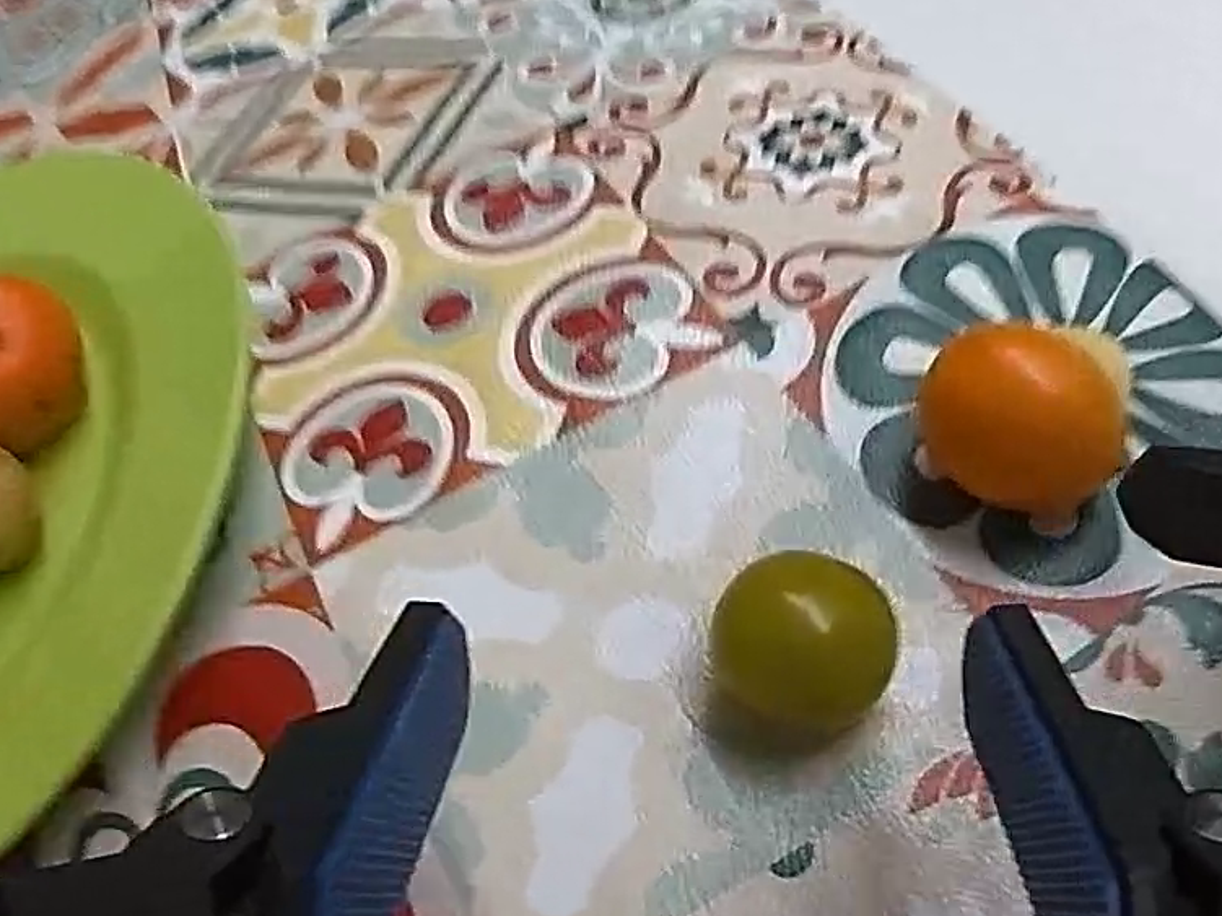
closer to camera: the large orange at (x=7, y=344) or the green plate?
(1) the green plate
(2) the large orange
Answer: (1) the green plate
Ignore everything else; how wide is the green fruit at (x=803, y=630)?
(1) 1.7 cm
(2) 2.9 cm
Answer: (2) 2.9 cm
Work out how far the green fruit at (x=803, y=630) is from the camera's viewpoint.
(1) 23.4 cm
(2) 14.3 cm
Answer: (2) 14.3 cm
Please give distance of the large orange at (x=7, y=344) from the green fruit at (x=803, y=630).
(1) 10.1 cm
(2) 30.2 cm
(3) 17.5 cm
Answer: (3) 17.5 cm
